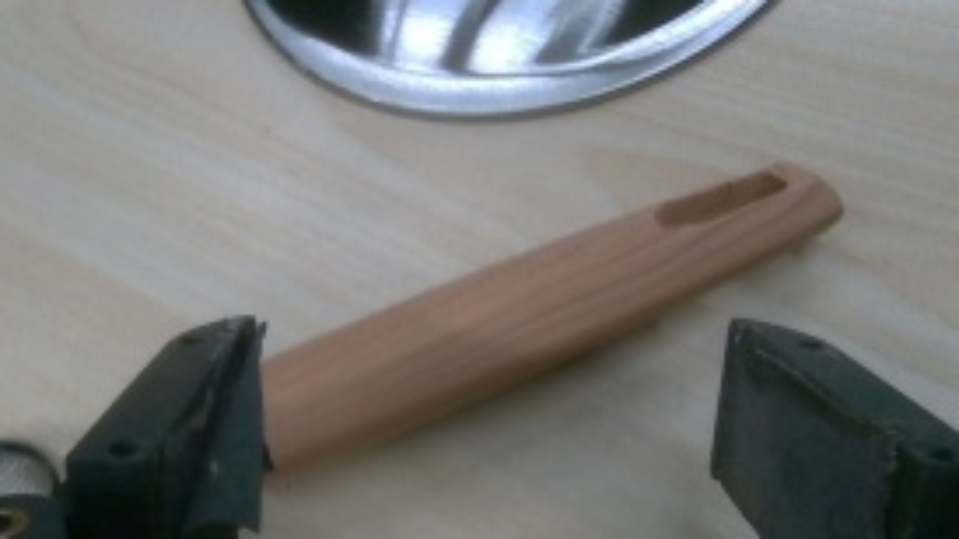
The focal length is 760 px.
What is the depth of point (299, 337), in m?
0.154
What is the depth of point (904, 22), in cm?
14.4
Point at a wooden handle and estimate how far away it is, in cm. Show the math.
Position in the image: (474, 337)
Edges: (526, 258), (567, 358)
Apparent size = sqrt((567 - 526)**2 + (358 - 258)**2) = 108 px
Real size ~ 1.9 cm
Distance from the camera = focal length * real size / apparent size = 760 * 1.9 / 108 = 13.4 cm
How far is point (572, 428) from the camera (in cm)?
13.6
